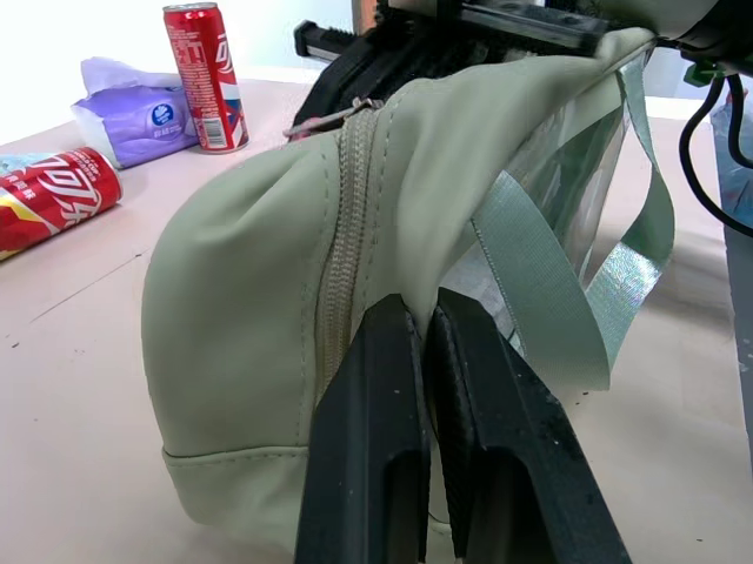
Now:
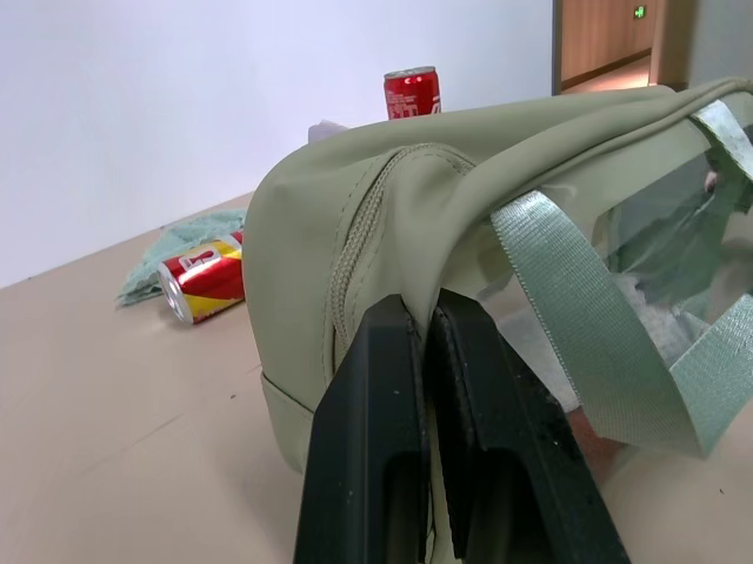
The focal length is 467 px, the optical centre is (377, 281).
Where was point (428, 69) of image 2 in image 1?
[210, 5]
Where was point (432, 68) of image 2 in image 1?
[214, 4]
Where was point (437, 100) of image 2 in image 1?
[223, 38]
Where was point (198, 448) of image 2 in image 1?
out of view
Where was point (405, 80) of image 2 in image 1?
[186, 14]
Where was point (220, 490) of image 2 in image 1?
[12, 437]
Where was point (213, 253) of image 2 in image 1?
out of view
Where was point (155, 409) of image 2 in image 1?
out of view
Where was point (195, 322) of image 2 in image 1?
out of view
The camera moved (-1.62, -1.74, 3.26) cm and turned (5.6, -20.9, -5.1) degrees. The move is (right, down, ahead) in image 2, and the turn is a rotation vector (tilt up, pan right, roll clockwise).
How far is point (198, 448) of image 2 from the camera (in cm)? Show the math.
Same point in image 1: out of view, so can't triangulate
Depth by eye ≈ 25.8 cm
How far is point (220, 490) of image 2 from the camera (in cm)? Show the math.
Same point in image 1: (12, 437)
Lens distortion: too large to triangulate
Depth by eye ≈ 23.1 cm
